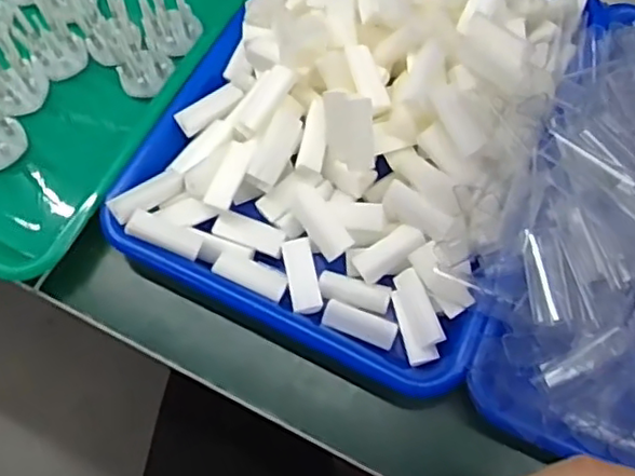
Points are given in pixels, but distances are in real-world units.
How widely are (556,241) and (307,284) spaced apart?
0.152m

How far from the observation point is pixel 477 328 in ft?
1.304

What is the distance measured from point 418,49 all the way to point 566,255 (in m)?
0.157

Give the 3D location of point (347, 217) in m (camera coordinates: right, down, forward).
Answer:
(0.020, -0.014, 0.426)

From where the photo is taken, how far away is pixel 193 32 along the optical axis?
492mm

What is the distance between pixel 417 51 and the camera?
0.418 m

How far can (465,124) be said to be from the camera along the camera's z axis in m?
0.406

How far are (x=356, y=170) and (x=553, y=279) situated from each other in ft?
0.455

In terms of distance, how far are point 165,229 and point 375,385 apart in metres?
0.161

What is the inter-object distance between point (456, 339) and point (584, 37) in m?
0.232

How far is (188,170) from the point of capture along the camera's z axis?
0.436m

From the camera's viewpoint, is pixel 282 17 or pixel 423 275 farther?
pixel 282 17

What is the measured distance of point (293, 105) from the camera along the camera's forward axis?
0.444 m

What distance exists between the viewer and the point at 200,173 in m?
0.436

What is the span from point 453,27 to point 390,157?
0.316 ft

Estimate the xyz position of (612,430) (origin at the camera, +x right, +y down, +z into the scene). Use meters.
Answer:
(0.171, 0.110, 0.388)

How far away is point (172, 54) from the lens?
0.495m

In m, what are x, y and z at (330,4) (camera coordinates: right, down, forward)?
(0.009, -0.155, 0.434)

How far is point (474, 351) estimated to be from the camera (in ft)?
1.295
